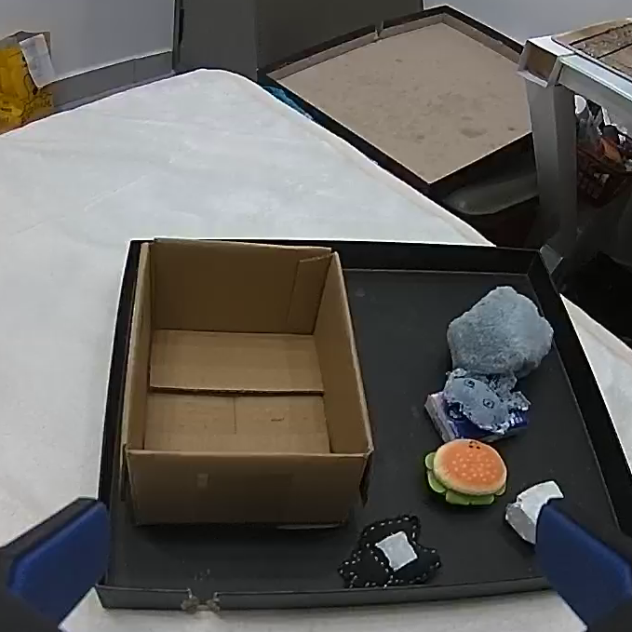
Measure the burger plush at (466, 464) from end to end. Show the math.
Actual span ≈ 5.0 cm
Endpoints: (466, 439), (466, 504)
Apparent span = 504 − 439 = 65 px
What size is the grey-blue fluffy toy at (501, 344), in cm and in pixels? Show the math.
Actual span ≈ 7.1 cm
Endpoints: (471, 308), (525, 373)
Apparent span = √((525 − 471)² + (373 − 308)²) = 85 px
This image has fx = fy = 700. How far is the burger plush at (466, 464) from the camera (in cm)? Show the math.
Distance from the camera = focal length × actual span ÷ apparent span = 700 × 5.0 ÷ 65 = 53.8 cm
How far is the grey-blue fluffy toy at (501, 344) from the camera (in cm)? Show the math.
Distance from the camera = focal length × actual span ÷ apparent span = 700 × 7.1 ÷ 85 = 58.5 cm
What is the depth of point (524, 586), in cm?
46.2
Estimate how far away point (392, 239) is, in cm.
72.8
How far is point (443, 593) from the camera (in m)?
0.44
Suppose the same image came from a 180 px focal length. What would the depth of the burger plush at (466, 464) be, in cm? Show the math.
Distance from the camera = focal length × actual span ÷ apparent span = 180 × 5.0 ÷ 65 = 13.8 cm
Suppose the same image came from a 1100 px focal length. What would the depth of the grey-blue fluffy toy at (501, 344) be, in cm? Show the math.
Distance from the camera = focal length × actual span ÷ apparent span = 1100 × 7.1 ÷ 85 = 91.9 cm
